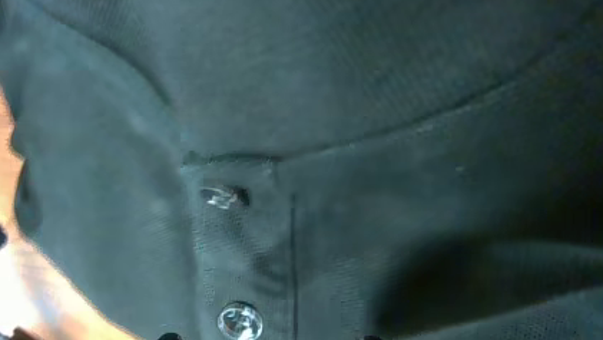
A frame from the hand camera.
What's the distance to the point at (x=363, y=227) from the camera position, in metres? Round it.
Approx. 0.11 metres
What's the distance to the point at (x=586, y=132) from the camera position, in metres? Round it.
Approx. 0.09 metres
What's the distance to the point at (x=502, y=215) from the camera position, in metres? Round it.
Approx. 0.10 metres
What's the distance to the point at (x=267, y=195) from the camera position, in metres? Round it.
Approx. 0.11 metres
